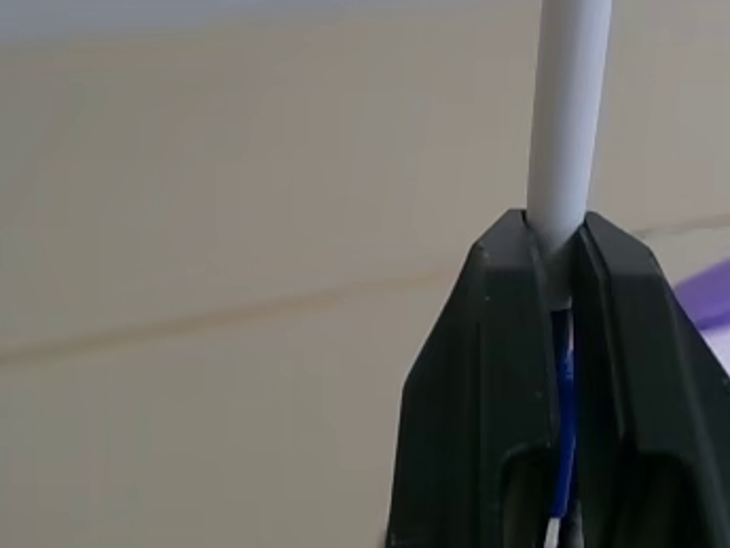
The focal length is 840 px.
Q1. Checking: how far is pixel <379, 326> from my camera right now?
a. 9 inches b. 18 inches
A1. b

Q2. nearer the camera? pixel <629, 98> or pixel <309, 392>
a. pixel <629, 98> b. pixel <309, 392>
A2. b

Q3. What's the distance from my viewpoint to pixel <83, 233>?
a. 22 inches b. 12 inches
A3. a

